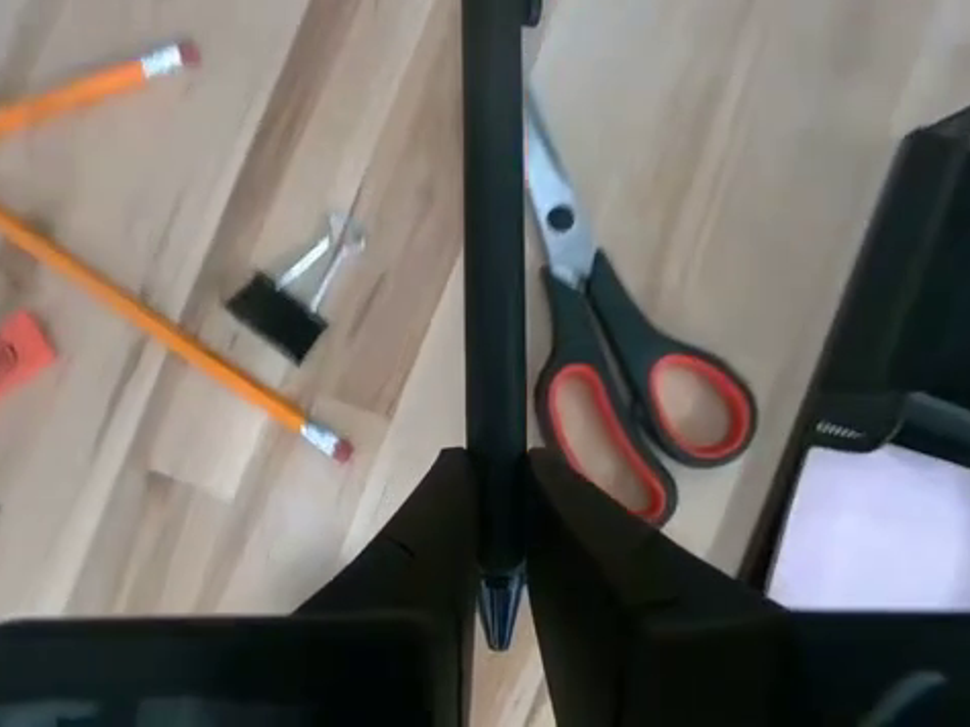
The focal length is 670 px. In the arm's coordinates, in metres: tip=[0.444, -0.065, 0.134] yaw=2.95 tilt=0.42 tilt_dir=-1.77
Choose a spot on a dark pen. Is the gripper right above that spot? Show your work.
Dark pen: at (493, 299)
Where the gripper would land: (470, 434)
Gap right in the picture ~ -0.003 m
Gap up in the picture ~ 0.027 m
Picture right, in the arm's axes = (cos(yaw), sin(yaw)) = (cos(2.95), sin(2.95)) = (-0.982, 0.190)
Picture up, in the arm's axes = (-sin(yaw), cos(yaw)) = (-0.190, -0.982)
Move = gap right * picture right + gap up * picture up = -0.003 * (-0.982, 0.190) + 0.027 * (-0.190, -0.982) = (-0.002, -0.027) m
Target = tip + move = (0.444, -0.065) + (-0.002, -0.027) = (0.442, -0.092) m
Length of the move = sqrt((-0.002)**2 + (-0.027)**2) = 0.027 m
Lined up (within 0.02 m)? 0.027 >= 0.02, so no
